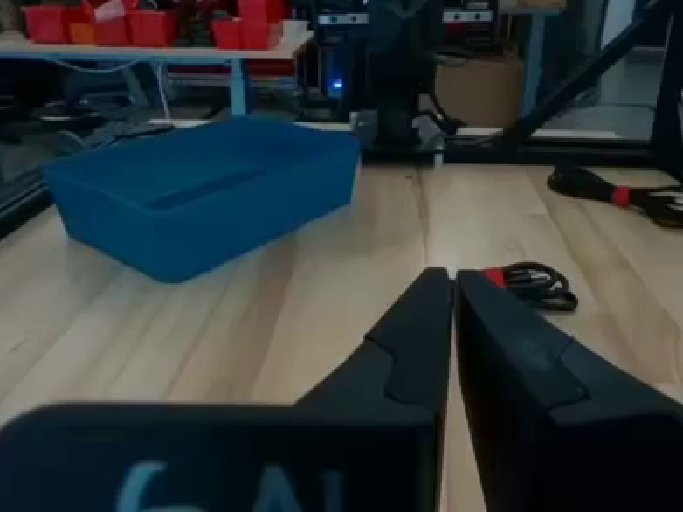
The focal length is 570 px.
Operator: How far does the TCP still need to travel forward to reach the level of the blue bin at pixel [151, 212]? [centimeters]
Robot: 30.2
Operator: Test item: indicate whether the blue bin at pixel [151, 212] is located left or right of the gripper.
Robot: left
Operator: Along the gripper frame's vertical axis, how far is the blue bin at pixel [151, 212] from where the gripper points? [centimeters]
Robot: 9.7 down
